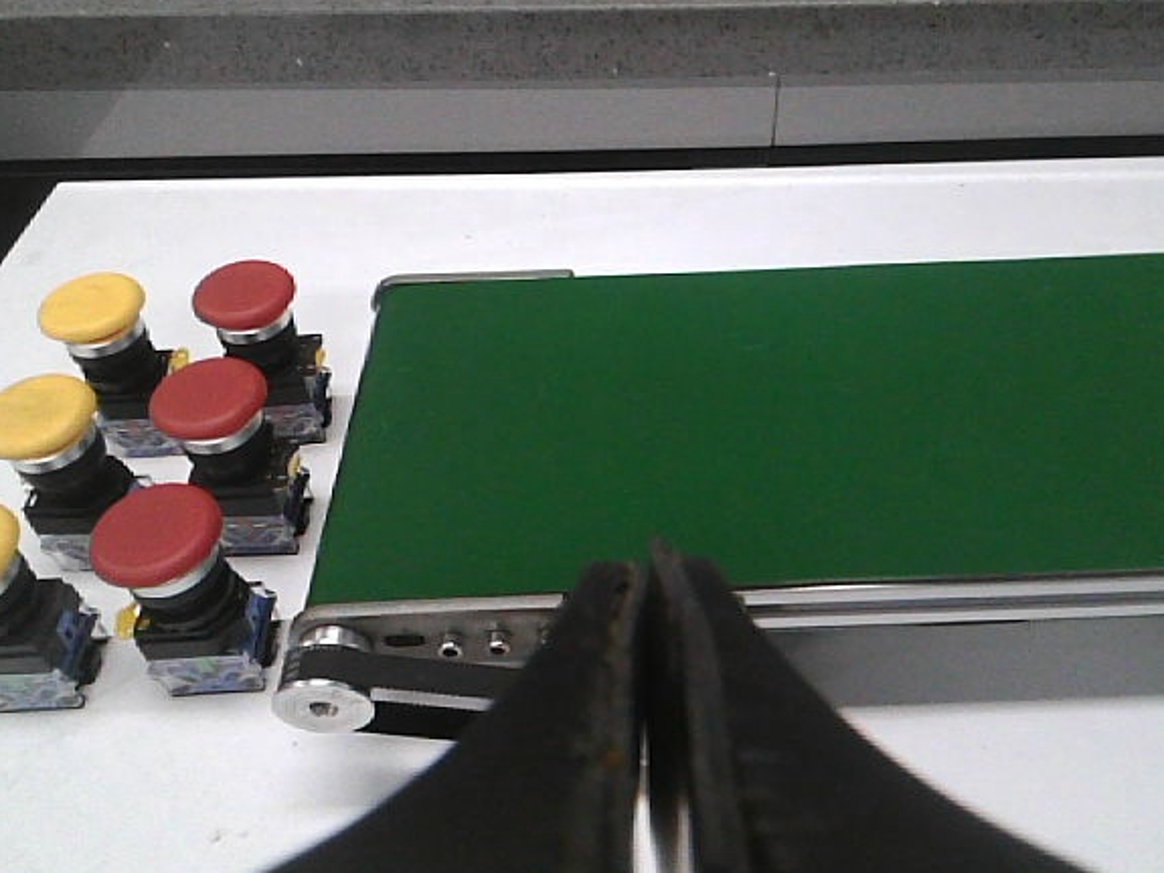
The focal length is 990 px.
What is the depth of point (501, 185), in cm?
57.1
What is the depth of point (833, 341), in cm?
36.8
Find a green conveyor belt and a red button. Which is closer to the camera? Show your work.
Green conveyor belt: pixel (1033, 416), depth ≈ 33.8 cm
Red button: pixel (164, 527), depth ≈ 30.4 cm
Depths: 30.4 < 33.8
Closer: red button
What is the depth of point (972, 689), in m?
0.34
